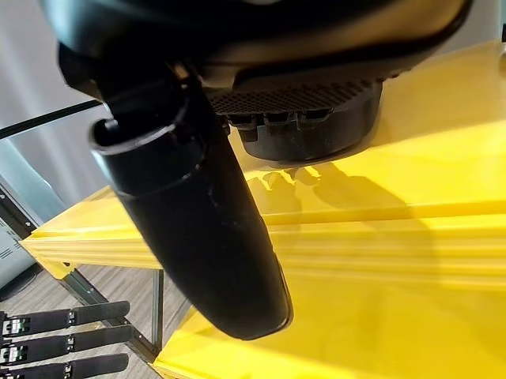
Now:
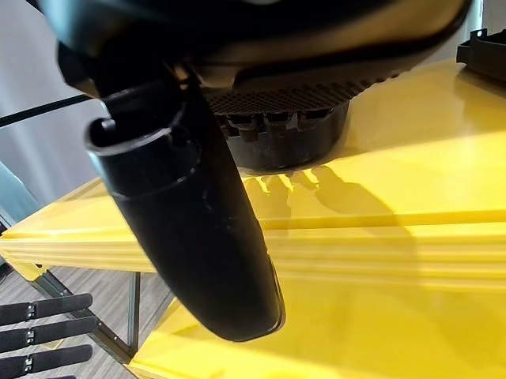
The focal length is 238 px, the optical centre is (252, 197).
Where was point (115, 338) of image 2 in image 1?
[140, 336]
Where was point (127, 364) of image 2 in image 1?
[152, 363]
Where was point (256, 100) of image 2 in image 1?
on the gripper
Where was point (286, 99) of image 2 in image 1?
on the gripper
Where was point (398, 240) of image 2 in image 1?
[474, 230]
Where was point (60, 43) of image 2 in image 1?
on the gripper
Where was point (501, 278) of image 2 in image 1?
out of view
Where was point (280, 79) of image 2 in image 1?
on the gripper
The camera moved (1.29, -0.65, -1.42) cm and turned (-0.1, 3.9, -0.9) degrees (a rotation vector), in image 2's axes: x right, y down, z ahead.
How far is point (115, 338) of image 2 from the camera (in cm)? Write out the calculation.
Match in image 1: (140, 336)
Lens distortion: small
With the camera's turn undone = (140, 336) rotated by (0.1, -3.9, 0.9) degrees = (117, 338)
Shift in x = 117 - 115 = 2 px, too small to triangulate
Depth: about 57.7 cm
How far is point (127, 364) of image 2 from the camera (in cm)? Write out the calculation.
Match in image 1: (152, 363)
Lens distortion: small
With the camera's turn undone = (152, 363) rotated by (0.1, -3.9, 0.9) degrees = (130, 366)
Shift in x = 130 - 127 = 3 px, too small to triangulate
Depth: about 57.4 cm
